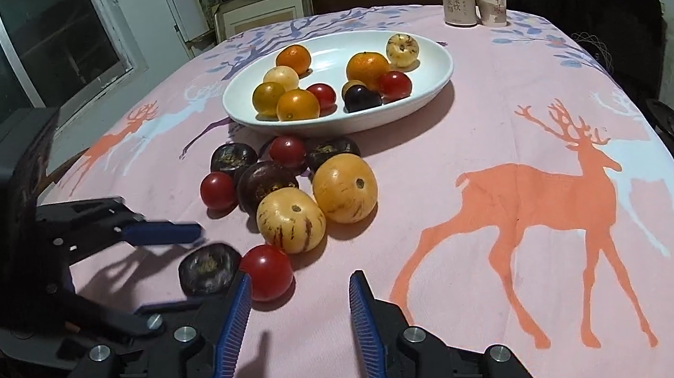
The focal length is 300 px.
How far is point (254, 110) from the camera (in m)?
0.321
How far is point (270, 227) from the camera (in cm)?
16.2
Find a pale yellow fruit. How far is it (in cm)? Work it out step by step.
Pixel: (290, 220)
Opposite edges: (268, 194), (312, 249)
Span in the image = sqrt((312 - 268)^2 + (249 - 194)^2) = 70 px
Actual span: about 4.1 cm
Depth = focal length * actual span / span in the image = 300 * 4.1 / 70 = 17.6 cm
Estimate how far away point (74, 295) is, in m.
0.112
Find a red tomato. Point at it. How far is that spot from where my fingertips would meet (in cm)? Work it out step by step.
Where the fingertips would meet: pixel (304, 285), depth: about 12.9 cm
Red tomato: pixel (271, 272), depth: about 15.1 cm
Ahead = object depth - fingertip depth = 15.1 - 12.9 = 2.2 cm
Right of the fingertips: about -1.7 cm
Down from the fingertips: about -0.1 cm
Distance = sqrt(ahead^2 + right^2 + down^2) = sqrt(2.2^2 + (-1.7)^2 + (-0.1)^2) = 2.8 cm
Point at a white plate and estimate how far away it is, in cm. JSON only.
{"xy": [332, 49], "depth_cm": 38.4}
